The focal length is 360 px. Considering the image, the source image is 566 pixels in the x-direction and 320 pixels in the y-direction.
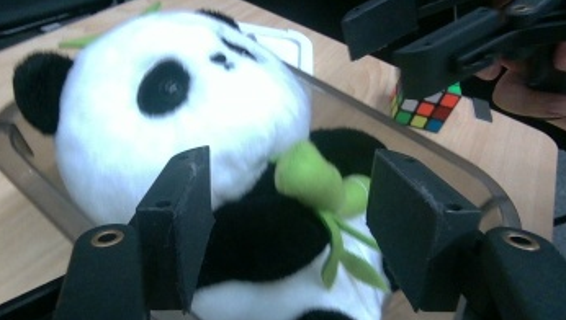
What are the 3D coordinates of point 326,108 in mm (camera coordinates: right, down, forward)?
(27, -33, 233)

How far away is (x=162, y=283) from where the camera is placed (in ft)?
0.245

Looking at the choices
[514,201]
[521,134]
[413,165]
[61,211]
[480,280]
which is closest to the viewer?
[480,280]

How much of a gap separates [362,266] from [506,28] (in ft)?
0.367

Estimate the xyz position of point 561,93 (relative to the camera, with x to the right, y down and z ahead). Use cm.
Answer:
(14.8, -3.5, 19.9)

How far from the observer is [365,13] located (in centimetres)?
18.4

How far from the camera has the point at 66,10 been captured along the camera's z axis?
85.4cm

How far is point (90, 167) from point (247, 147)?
6.5 centimetres

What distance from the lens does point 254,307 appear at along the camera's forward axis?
0.474 feet

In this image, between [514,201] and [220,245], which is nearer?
[220,245]

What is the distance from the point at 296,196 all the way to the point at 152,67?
0.274 feet

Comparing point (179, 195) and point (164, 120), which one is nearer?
point (179, 195)

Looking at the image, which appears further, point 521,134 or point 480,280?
point 521,134

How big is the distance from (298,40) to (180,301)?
1.556 feet

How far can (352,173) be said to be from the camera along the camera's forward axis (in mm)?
200

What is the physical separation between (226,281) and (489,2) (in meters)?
0.200

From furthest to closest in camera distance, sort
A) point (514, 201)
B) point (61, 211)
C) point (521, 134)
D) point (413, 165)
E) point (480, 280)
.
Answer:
point (521, 134) > point (514, 201) > point (61, 211) > point (413, 165) > point (480, 280)

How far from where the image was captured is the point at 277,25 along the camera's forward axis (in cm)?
54.3

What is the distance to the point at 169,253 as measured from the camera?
7.3 cm

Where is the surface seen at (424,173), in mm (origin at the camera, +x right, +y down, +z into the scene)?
(36, 4, 95)

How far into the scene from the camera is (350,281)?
6.02 inches

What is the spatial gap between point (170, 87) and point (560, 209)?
4.900 feet

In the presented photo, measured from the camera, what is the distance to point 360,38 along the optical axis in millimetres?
190
